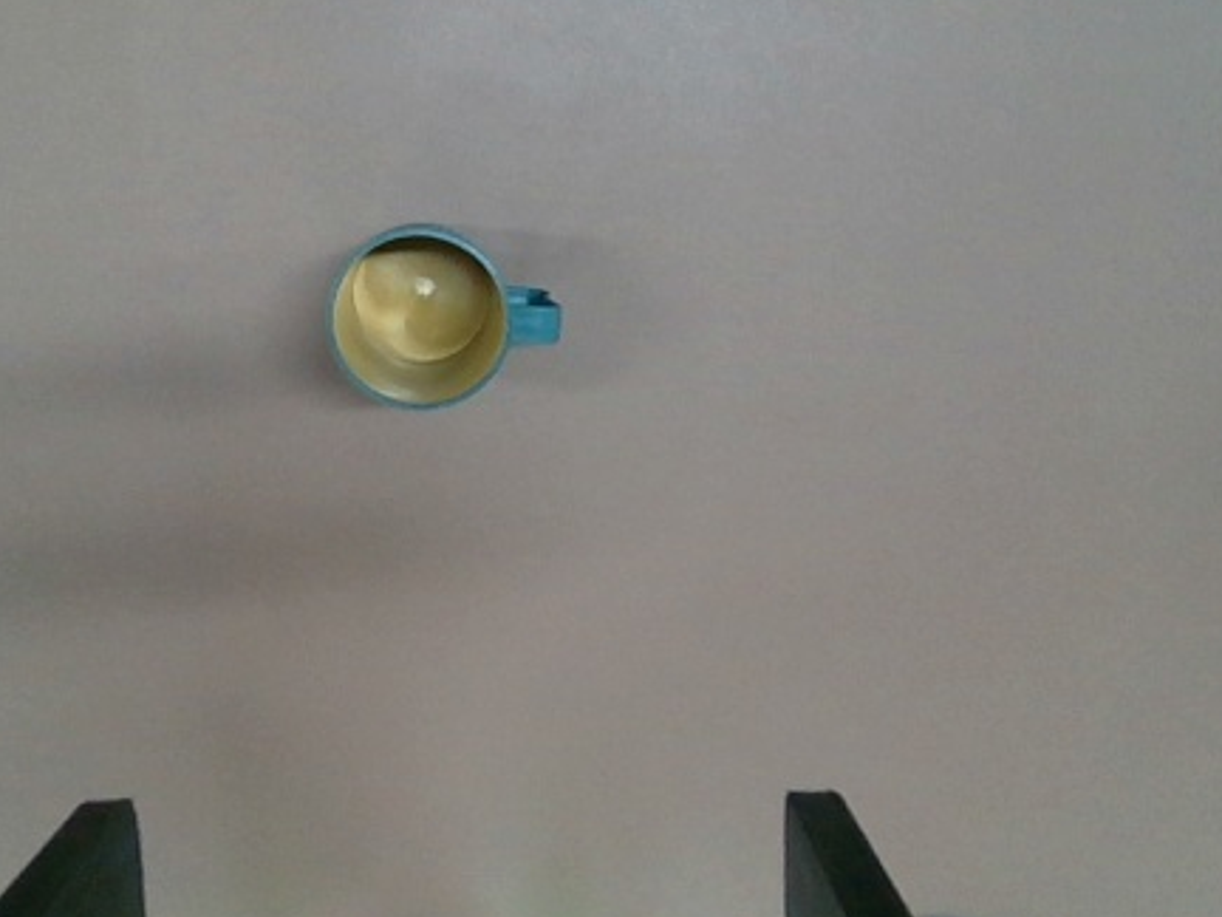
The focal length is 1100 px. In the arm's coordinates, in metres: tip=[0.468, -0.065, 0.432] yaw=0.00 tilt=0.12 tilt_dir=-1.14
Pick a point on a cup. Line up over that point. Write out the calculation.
Cup: pixel (425, 321)
Spot straight below the gripper: (467, 367)
Error right in the picture ≈ -0.021 m
Error up in the picture ≈ 0.019 m
Picture right, in the arm's axes = (cos(yaw), sin(yaw)) = (cos(0.00), sin(0.00)) = (1.000, 0.000)
Picture up, in the arm's axes = (-sin(yaw), cos(yaw)) = (0.000, 1.000)
Move = error right × picture right + error up × picture up = -0.021 × (1.000, 0.000) + 0.019 × (0.000, 1.000) = (-0.021, 0.019) m
New position = tip + move = (0.468, -0.065) + (-0.021, 0.019) = (0.447, -0.046) m
Distance to move = √((-0.021)² + 0.019²) = 0.028 m
Lined up to begin with (within 0.02 m)? 0.028 ≥ 0.02, so no
